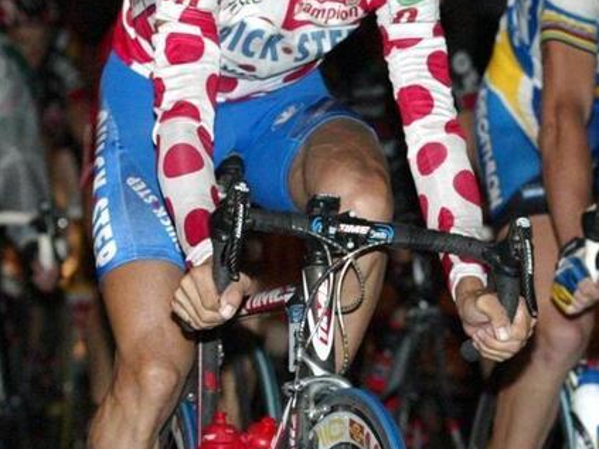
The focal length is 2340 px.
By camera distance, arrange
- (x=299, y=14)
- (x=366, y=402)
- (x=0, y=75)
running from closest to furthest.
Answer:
(x=366, y=402) < (x=299, y=14) < (x=0, y=75)

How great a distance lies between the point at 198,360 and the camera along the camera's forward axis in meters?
5.80

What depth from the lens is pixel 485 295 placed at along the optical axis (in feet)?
16.6

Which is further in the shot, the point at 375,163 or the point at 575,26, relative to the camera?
the point at 575,26

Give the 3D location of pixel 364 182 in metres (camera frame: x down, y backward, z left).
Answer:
(-0.10, -5.42, -0.15)

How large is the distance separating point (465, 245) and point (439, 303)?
5609mm

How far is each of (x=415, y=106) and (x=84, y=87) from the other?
8.09m

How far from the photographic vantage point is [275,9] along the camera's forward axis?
223 inches

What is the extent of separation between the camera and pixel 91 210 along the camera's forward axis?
5.88m

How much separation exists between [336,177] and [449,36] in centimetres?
545

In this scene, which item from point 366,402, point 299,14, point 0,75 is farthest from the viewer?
point 0,75

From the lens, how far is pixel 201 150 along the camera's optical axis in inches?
207

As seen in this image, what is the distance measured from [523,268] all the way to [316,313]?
49 centimetres

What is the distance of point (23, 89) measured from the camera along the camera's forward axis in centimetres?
968

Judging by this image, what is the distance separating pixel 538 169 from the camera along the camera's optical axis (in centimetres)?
703

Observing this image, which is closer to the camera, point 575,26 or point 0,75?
point 575,26

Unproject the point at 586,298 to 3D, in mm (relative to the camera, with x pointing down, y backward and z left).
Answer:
(193, -6165, -751)

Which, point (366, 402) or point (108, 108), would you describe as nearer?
point (366, 402)

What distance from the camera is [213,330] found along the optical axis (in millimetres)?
5803

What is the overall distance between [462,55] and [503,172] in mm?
3377

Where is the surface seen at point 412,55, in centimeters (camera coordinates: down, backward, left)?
(-40, -559, -27)

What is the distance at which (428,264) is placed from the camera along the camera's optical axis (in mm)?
10686

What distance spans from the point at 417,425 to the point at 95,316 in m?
3.64
